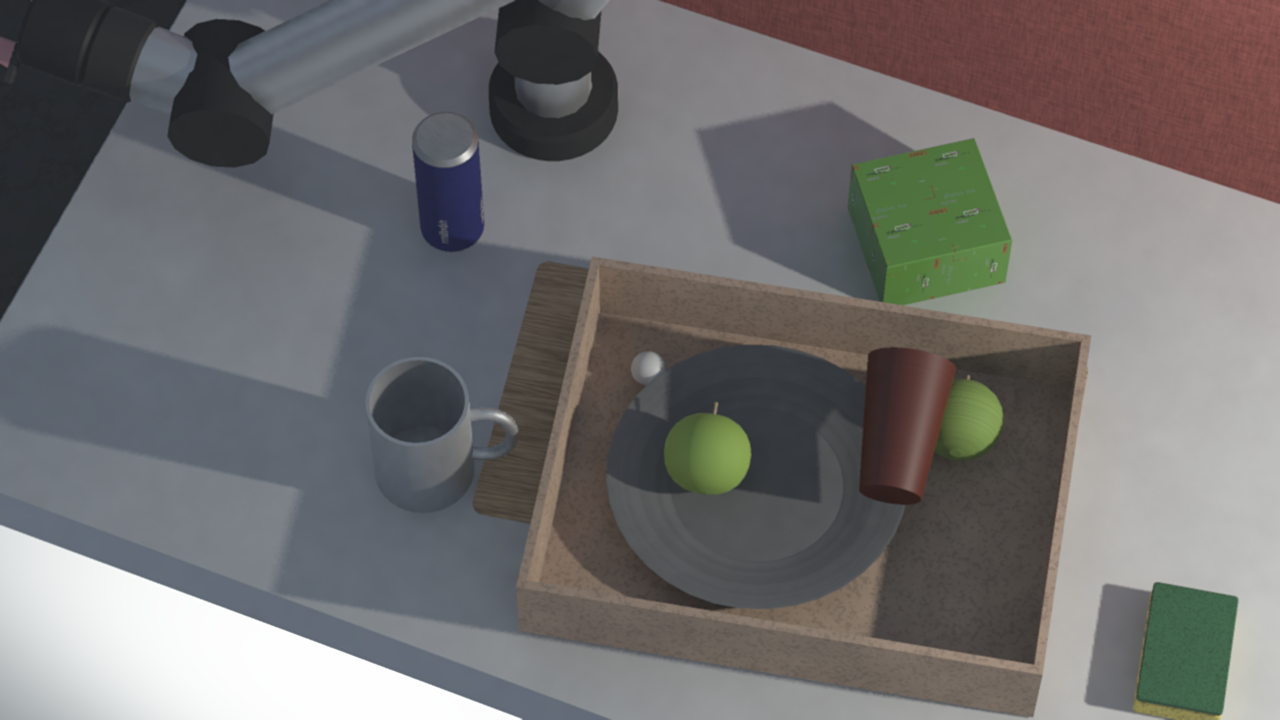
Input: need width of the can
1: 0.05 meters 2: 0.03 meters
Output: 1: 0.05 meters
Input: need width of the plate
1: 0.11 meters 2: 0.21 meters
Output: 2: 0.21 meters
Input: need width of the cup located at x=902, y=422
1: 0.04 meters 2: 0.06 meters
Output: 2: 0.06 meters
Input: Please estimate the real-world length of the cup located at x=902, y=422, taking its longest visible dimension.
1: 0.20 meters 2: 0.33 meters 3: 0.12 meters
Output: 3: 0.12 meters
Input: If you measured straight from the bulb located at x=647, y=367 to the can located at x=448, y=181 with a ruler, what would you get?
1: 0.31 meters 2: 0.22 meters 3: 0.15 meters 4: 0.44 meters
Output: 2: 0.22 meters
